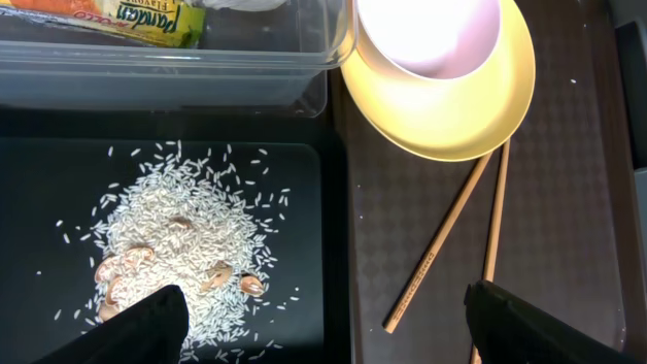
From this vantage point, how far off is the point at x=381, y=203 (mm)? about 276 millimetres
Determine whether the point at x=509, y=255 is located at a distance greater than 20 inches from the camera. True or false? false
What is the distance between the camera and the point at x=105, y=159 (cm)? about 23.2 centimetres
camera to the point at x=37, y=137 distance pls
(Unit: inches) about 8.8 inches
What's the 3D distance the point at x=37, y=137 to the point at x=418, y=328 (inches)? about 12.4 inches
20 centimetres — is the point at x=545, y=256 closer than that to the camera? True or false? false
